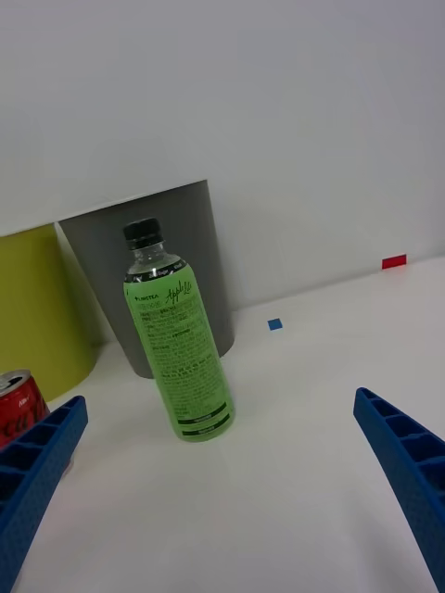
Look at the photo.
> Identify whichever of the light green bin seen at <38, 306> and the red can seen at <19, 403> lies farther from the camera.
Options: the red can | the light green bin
the light green bin
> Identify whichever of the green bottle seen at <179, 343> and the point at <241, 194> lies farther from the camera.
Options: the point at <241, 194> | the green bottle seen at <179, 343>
the point at <241, 194>
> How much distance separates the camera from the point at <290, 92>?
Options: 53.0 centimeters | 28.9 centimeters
53.0 centimeters
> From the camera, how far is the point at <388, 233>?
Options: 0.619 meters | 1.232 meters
0.619 meters
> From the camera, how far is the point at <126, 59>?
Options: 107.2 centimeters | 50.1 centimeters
50.1 centimeters
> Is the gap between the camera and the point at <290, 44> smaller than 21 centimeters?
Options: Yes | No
No
